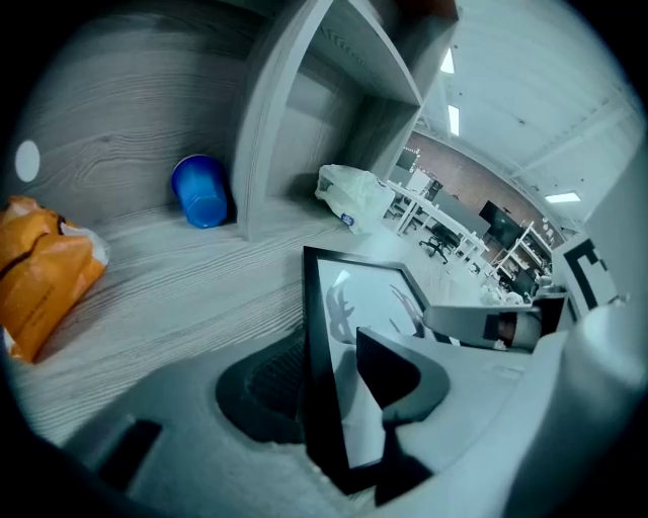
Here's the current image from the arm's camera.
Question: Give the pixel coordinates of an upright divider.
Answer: (268,133)

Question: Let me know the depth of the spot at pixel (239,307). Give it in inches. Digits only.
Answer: 4.2

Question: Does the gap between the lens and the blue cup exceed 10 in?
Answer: Nope.

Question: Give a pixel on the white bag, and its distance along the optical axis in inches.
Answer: (354,195), 9.5 in

